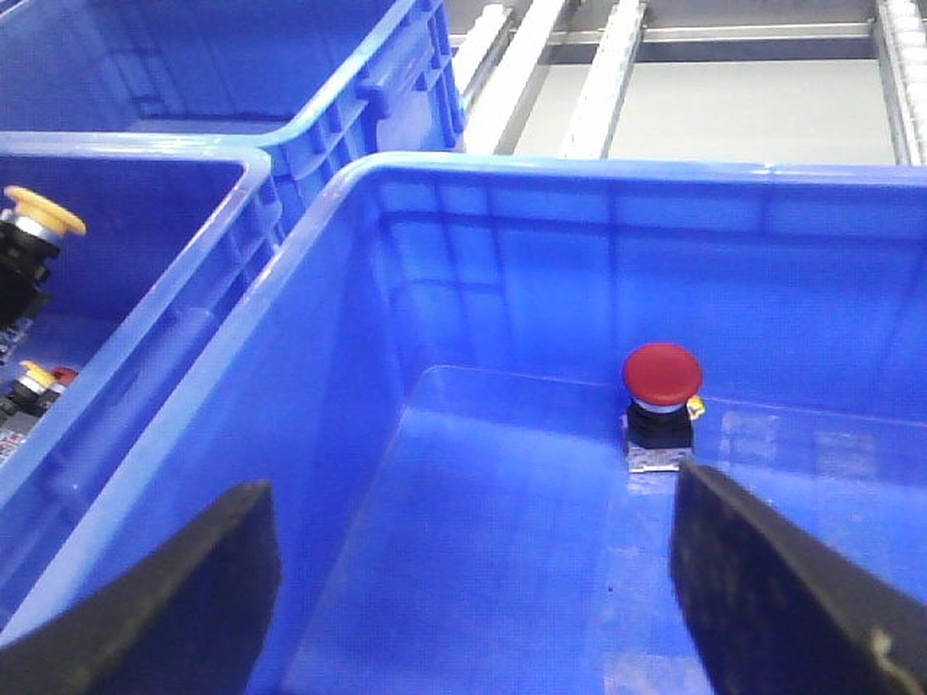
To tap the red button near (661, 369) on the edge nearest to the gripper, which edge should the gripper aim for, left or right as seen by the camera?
left
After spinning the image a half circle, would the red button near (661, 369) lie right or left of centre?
left
